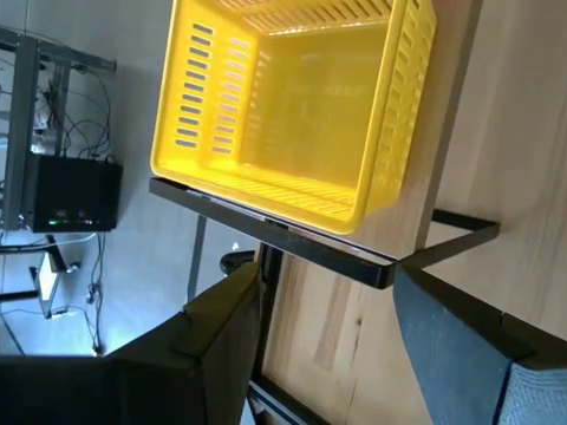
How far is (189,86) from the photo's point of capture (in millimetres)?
240

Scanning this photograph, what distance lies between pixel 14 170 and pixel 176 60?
2.71 meters

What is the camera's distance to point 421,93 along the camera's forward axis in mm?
179

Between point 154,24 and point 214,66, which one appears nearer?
point 214,66

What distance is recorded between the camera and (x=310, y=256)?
0.605 feet

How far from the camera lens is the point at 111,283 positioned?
276.6 centimetres

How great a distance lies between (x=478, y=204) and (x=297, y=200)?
187 mm

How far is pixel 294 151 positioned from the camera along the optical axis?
23.6 centimetres

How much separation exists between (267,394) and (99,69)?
9.368 feet

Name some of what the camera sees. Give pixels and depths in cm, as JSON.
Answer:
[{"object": "yellow basket", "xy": [298, 106], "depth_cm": 23.5}]

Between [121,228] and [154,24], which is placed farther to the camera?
[121,228]

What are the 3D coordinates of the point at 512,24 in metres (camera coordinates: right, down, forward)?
(0.175, -0.144, 0.283)

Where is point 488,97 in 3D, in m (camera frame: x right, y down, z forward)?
(0.162, -0.091, 0.294)

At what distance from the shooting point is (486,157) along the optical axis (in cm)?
29.5

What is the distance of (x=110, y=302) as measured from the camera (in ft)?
9.10

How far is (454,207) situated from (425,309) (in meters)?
0.25

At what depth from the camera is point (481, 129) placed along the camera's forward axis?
297mm

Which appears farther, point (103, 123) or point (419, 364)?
point (103, 123)
